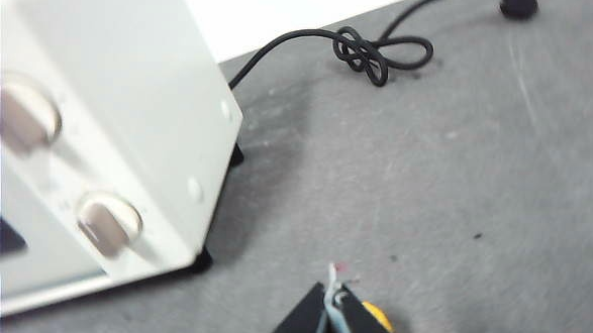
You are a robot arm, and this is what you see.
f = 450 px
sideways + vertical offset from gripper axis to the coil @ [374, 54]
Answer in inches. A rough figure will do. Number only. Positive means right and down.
[2, -2]
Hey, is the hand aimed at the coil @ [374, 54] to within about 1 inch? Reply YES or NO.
NO
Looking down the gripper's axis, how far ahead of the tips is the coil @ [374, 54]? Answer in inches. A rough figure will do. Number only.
16
